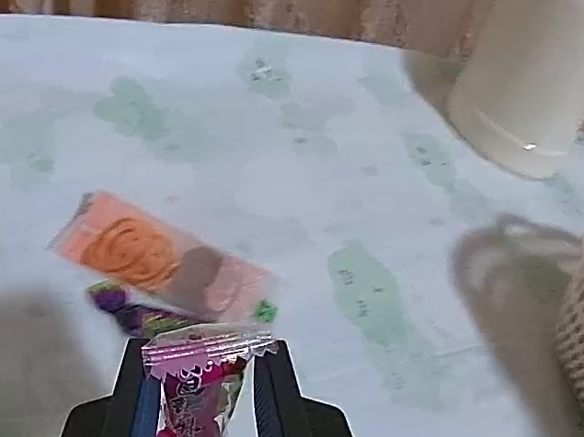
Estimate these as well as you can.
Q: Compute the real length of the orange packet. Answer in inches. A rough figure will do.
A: Approximately 4 in
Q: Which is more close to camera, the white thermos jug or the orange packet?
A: The orange packet
